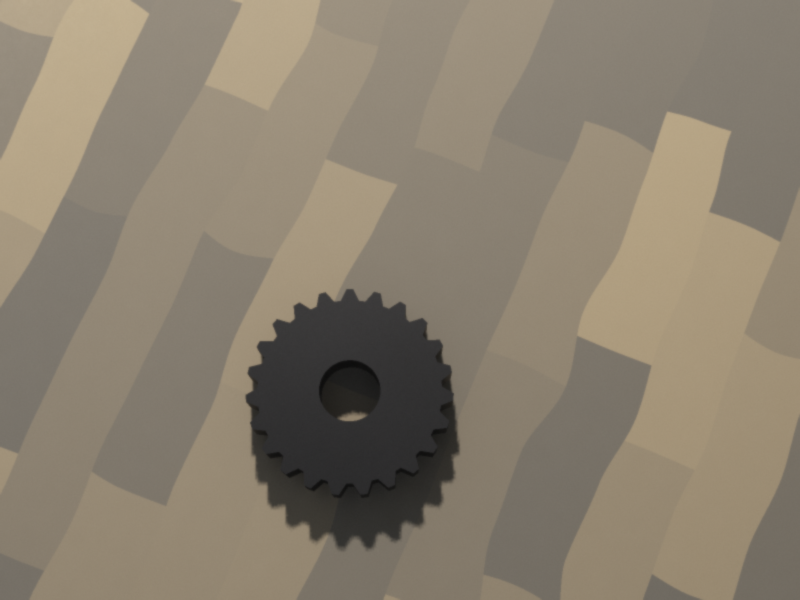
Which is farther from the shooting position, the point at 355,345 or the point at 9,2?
the point at 9,2

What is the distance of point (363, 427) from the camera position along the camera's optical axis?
0.910 ft

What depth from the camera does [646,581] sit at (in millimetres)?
279

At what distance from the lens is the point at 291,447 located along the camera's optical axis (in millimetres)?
276

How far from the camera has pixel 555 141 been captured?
0.988 feet

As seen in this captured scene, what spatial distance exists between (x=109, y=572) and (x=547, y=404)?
0.10 meters

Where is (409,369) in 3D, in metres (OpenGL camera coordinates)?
(0.002, -0.015, -0.280)

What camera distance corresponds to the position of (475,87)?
304 millimetres

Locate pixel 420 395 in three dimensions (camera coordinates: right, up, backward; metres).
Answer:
(0.004, -0.020, -0.279)

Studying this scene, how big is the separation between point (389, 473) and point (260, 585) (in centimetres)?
3.7

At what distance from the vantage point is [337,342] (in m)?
0.28

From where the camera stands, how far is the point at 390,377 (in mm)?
280

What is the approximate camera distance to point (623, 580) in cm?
27.9

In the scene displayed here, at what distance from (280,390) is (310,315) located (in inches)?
0.69

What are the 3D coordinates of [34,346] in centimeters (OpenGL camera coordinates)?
(-8.2, -1.0, -29.1)

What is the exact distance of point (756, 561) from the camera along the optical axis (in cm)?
28.0

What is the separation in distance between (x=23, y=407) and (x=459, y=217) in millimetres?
106

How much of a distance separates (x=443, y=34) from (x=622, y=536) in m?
0.12
